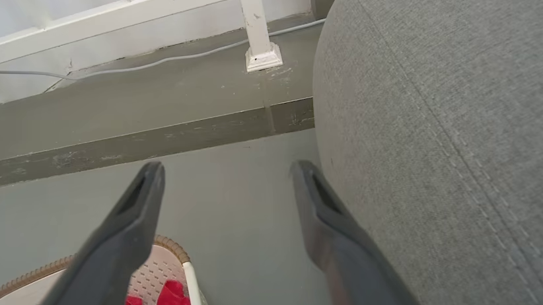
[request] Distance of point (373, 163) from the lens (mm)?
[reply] 201 millimeters
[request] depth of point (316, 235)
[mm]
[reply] 86 millimeters
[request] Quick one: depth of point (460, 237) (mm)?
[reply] 140 millimeters
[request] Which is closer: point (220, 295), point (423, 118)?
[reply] point (423, 118)
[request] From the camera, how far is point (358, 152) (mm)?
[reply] 220 millimeters
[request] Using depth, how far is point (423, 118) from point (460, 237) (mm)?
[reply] 60 millimeters
